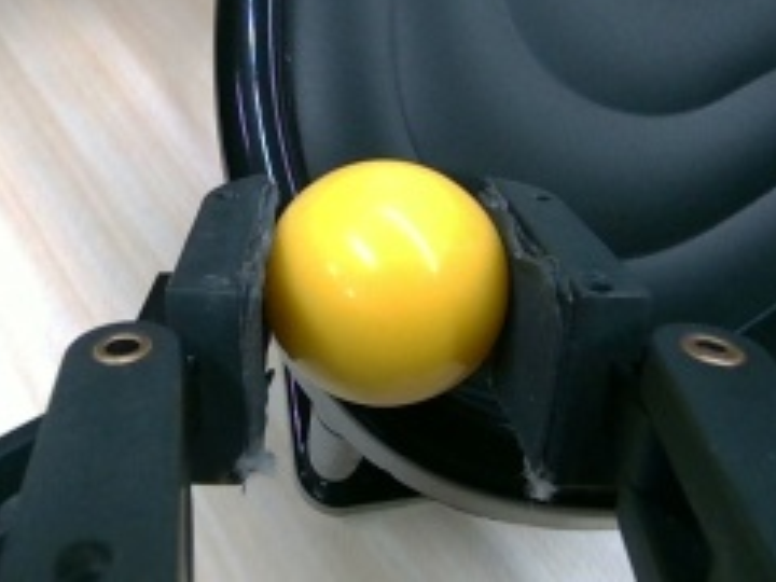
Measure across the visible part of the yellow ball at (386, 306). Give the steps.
Physical size ≈ 3.2 cm
Edges: (386, 163), (386, 405)
Size in the image = 405 - 163 = 242 px
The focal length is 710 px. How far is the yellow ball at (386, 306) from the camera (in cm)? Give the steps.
Distance from the camera = focal length * physical size / size in the image = 710 * 3.2 / 242 = 9.4 cm
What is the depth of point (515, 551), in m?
0.198
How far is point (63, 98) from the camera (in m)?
0.275
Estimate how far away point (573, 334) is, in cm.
7.4
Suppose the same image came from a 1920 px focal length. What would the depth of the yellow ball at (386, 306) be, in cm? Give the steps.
Distance from the camera = focal length * physical size / size in the image = 1920 * 3.2 / 242 = 25.4 cm
